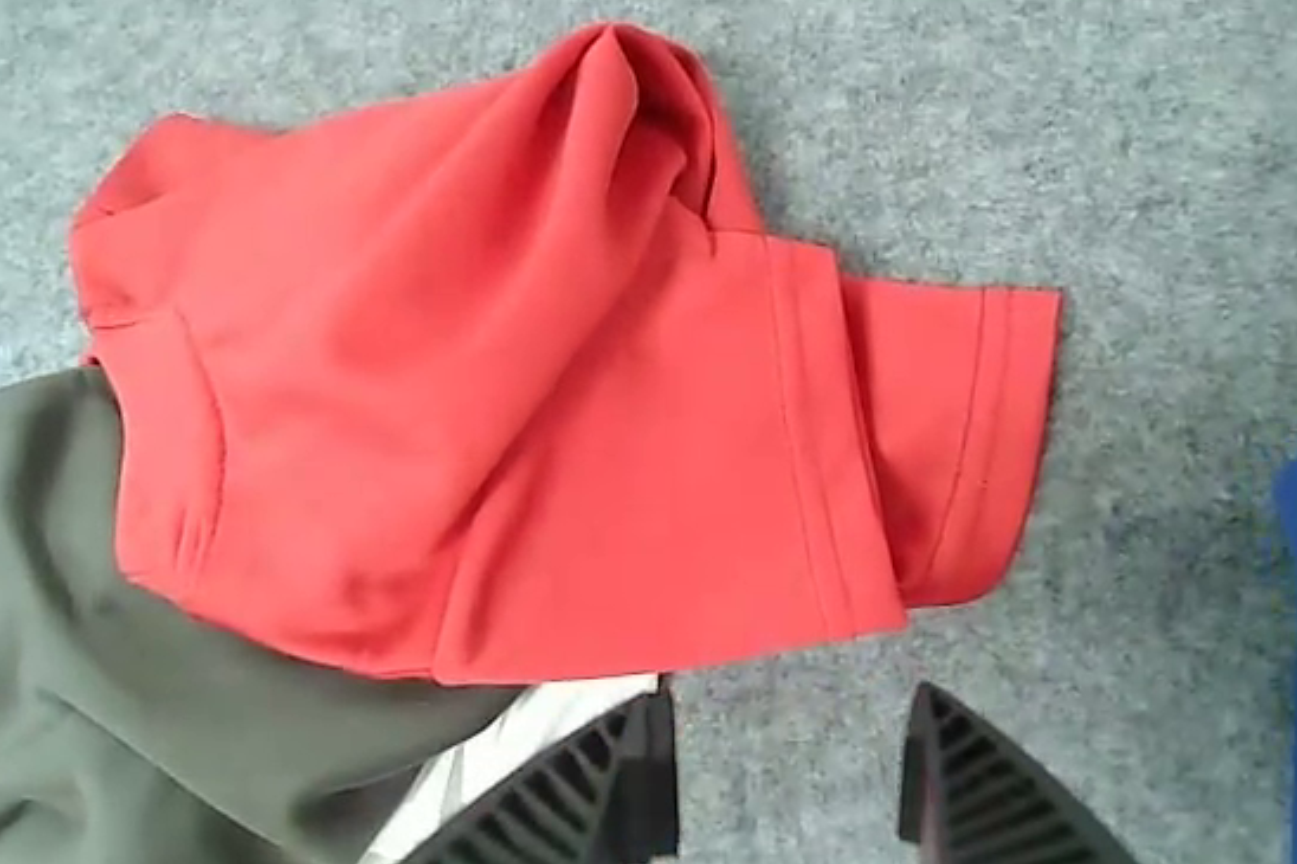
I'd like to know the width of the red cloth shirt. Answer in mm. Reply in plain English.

The red cloth shirt is roughly 139 millimetres across.

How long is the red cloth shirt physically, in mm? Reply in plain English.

The longest visible dimension of the red cloth shirt is 211 millimetres.

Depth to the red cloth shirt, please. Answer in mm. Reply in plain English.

From the lens, the red cloth shirt is about 223 millimetres away.

